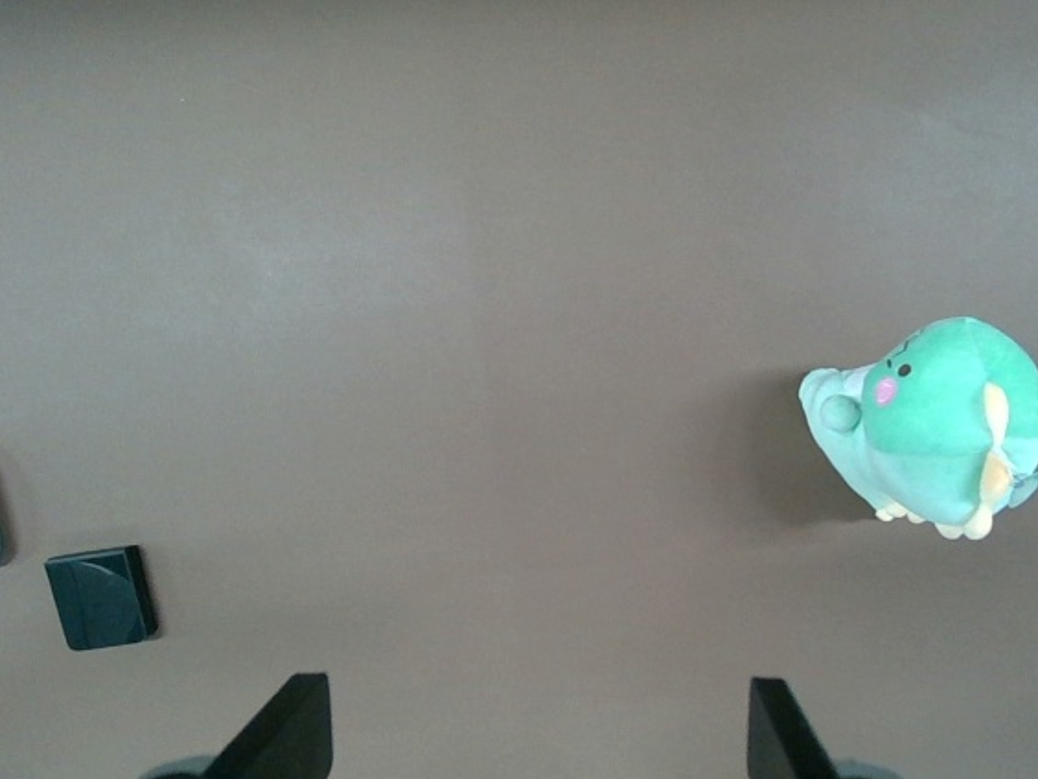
Input: Looking at this photo, what's the depth of the green plush dinosaur located at <930, 424> (cm)?
Output: 40.7 centimetres
Input: What does the small black phone located at <102, 595> measure across (cm)?
Output: 7.8 centimetres
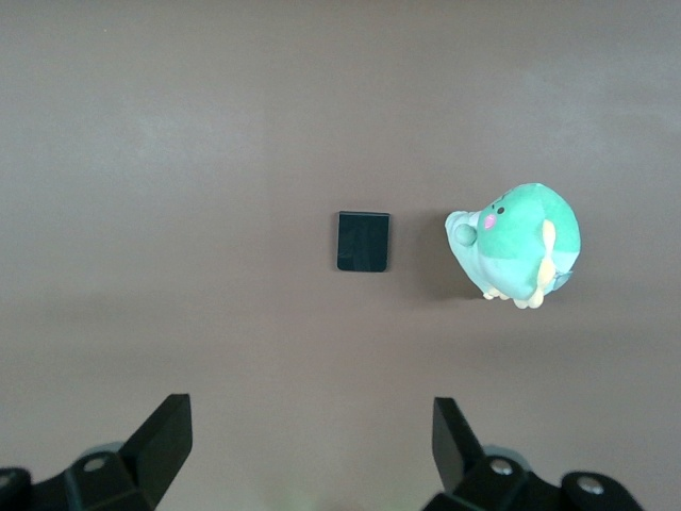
Input: Looking at this photo, what's the depth of the phone located at <362, 241> (cm)?
Output: 59.2 centimetres
Input: What does the phone located at <362, 241> measure across (cm)?
Output: 7.3 centimetres
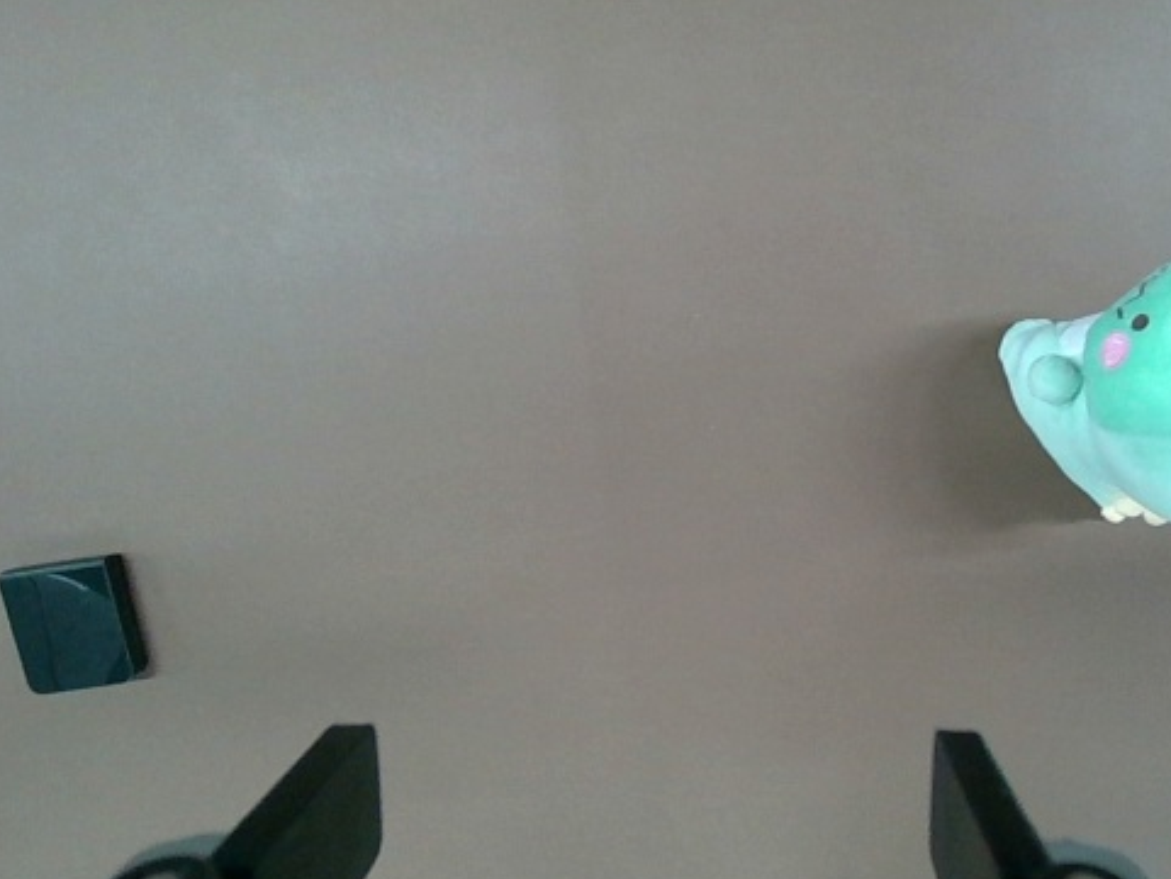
Input: Looking at this photo, what's the depth of the phone located at <71, 624> (cm)?
Output: 60.3 centimetres
